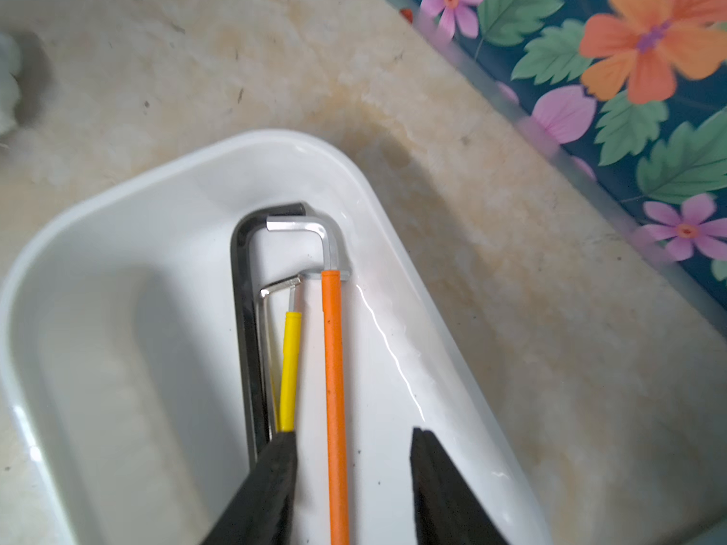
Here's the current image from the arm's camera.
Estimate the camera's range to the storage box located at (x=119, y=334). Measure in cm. 17.3
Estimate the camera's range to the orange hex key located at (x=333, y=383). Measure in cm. 18.4
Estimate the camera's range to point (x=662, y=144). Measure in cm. 22.8
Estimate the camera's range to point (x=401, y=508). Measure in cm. 19.0
